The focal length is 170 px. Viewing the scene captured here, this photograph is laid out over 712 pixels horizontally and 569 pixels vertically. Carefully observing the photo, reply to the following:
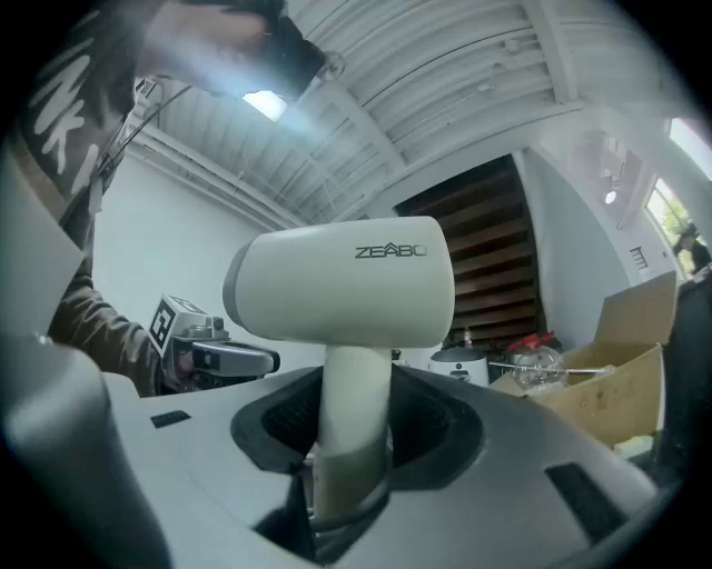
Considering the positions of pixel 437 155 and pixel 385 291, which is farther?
pixel 437 155

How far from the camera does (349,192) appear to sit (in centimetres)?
172.1

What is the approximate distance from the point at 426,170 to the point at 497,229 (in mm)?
949

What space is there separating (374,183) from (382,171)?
0.512 feet

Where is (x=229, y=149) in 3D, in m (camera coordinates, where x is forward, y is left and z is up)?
(1.223, 1.334, 1.405)

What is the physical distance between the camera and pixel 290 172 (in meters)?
1.539

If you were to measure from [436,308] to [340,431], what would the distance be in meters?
0.078

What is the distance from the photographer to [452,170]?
1161 mm

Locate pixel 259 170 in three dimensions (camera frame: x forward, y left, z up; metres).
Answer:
(1.494, 1.071, 1.242)

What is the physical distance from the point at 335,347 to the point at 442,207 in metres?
1.900

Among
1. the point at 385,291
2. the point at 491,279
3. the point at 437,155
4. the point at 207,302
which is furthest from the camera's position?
the point at 491,279

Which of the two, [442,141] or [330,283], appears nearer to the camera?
[330,283]

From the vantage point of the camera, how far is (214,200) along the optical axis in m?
1.580

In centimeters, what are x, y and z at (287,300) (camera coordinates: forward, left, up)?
(7.8, 3.4, -0.9)

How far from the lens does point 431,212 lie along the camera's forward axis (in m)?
1.635

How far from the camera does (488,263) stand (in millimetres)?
1538

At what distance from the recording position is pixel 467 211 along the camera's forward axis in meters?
1.459

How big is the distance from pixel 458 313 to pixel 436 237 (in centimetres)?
245.3

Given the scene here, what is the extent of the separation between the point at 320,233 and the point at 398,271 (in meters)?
0.045

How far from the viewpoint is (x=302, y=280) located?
0.252 feet

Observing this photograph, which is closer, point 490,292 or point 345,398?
point 345,398

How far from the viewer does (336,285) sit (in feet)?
0.244

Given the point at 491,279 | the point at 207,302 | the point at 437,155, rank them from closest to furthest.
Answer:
1. the point at 437,155
2. the point at 207,302
3. the point at 491,279
